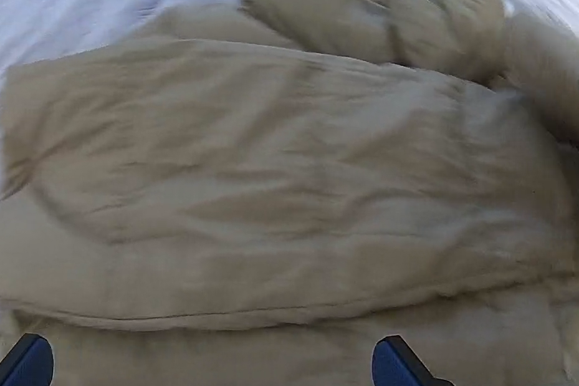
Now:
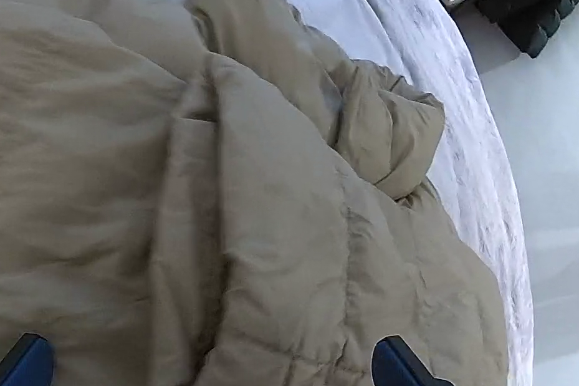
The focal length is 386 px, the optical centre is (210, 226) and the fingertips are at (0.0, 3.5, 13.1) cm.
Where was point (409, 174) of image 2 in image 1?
[483, 45]
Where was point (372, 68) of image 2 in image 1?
out of view
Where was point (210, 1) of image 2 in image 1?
out of view
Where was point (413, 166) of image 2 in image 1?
[483, 38]
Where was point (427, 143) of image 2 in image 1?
[486, 16]
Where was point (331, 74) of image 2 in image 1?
[376, 0]
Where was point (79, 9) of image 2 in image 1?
[154, 32]
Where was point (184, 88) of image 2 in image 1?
[232, 45]
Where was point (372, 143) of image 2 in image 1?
[430, 34]
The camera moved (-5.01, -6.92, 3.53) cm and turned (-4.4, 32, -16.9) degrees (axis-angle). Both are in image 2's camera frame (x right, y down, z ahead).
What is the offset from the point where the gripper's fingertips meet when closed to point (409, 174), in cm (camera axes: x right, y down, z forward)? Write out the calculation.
Same point in image 1: (483, 45)
Lens distortion: too large to triangulate
Estimated depth ≈ 25.5 cm
Right of the camera ≈ 14.6 cm
Down from the camera ≈ -3.8 cm
Offset = (right, down, depth) − fingertips = (14.6, -3.8, 25.5) − (0.0, 3.5, 13.1) = (14.6, -7.3, 12.4) cm
Between the fingers? no
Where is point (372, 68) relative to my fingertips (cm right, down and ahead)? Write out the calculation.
Same point in image 1: out of view, so can't triangulate
Estimated depth ≈ 28.3 cm
Right of the camera ≈ 13.5 cm
Down from the camera ≈ -13.2 cm
Offset = (right, down, depth) − fingertips = (13.5, -13.2, 28.3) − (0.0, 3.5, 13.1) = (13.5, -16.7, 15.2) cm
Between the fingers? no
